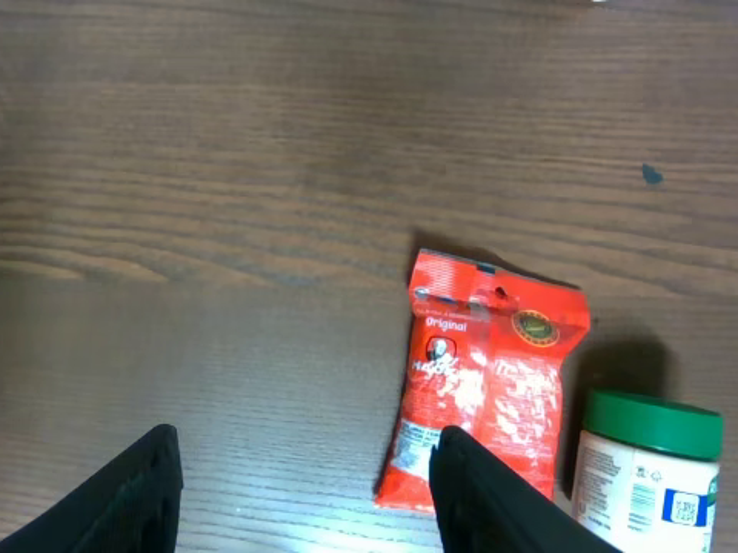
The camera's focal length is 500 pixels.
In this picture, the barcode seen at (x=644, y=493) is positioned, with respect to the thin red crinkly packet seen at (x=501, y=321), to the right.
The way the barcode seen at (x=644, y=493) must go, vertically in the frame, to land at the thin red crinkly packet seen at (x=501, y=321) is up.
